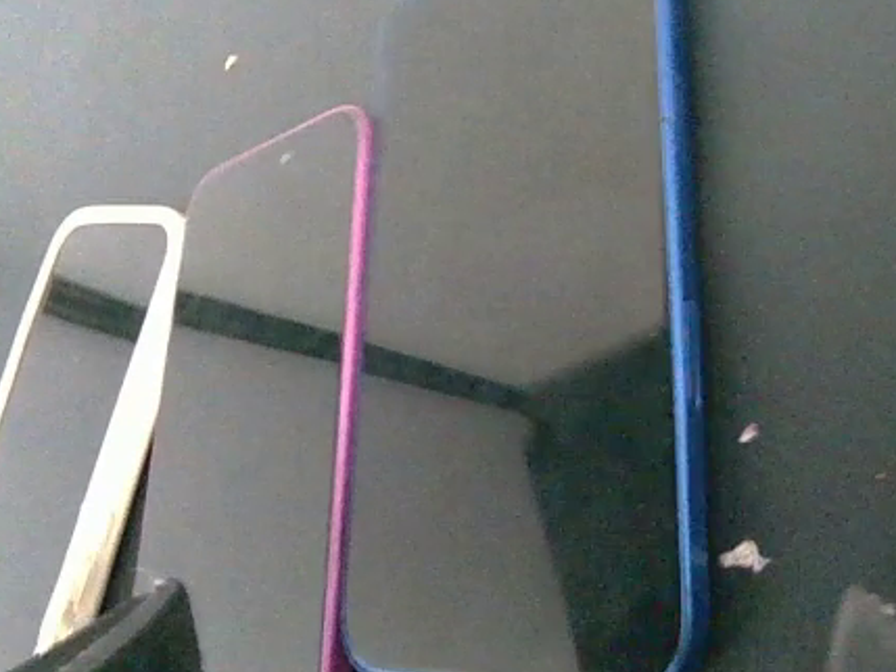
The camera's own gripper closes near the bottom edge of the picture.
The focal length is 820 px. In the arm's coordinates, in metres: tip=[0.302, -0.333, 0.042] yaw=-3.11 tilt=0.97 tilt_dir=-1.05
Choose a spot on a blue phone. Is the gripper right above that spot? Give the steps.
Blue phone: pixel (529, 289)
Going straight down, the gripper lands at: (621, 645)
Gap right in the image: about -0.013 m
Gap up in the image: about 0.058 m
Image right, in the arm's axes = (cos(yaw), sin(yaw)) = (cos(-3.11), sin(-3.11)) = (-1.000, -0.032)
Image up, in the arm's axes = (-sin(yaw), cos(yaw)) = (0.032, -1.000)
Move = gap right * image right + gap up * image up = -0.013 * (-1.000, -0.032) + 0.058 * (0.032, -1.000) = (0.015, -0.058) m
Goal = tip + move = (0.302, -0.333) + (0.015, -0.058) = (0.317, -0.391) m
Distance to move = sqrt(0.015^2 + (-0.058)^2) = 0.060 m
Lined up (within 0.02 m)? 0.060 >= 0.02, so no
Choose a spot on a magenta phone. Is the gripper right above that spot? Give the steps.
Magenta phone: pixel (268, 456)
Going straight down, the gripper lands at: (621, 645)
Gap right in the image: about -0.083 m
Gap up in the image: about 0.039 m
Image right, in the arm's axes = (cos(yaw), sin(yaw)) = (cos(-3.11), sin(-3.11)) = (-1.000, -0.032)
Image up, in the arm's axes = (-sin(yaw), cos(yaw)) = (0.032, -1.000)
Move = gap right * image right + gap up * image up = -0.083 * (-1.000, -0.032) + 0.039 * (0.032, -1.000) = (0.084, -0.036) m
Goal = tip + move = (0.302, -0.333) + (0.084, -0.036) = (0.386, -0.369) m
Distance to move = sqrt(0.084^2 + (-0.036)^2) = 0.091 m
Lined up (within 0.02 m)? 0.091 >= 0.02, so no
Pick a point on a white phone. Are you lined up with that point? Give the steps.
White phone: pixel (49, 456)
Going straight down, the gripper lands at: (621, 645)
Gap right in the image: about -0.177 m
Gap up in the image: about 0.052 m
Image right, in the arm's axes = (cos(yaw), sin(yaw)) = (cos(-3.11), sin(-3.11)) = (-1.000, -0.032)
Image up, in the arm's axes = (-sin(yaw), cos(yaw)) = (0.032, -1.000)
Move = gap right * image right + gap up * image up = -0.177 * (-1.000, -0.032) + 0.052 * (0.032, -1.000) = (0.179, -0.046) m
Goal = tip + move = (0.302, -0.333) + (0.179, -0.046) = (0.481, -0.379) m
Distance to move = sqrt(0.179^2 + (-0.046)^2) = 0.185 m
Lined up (within 0.02 m)? 0.185 >= 0.02, so no
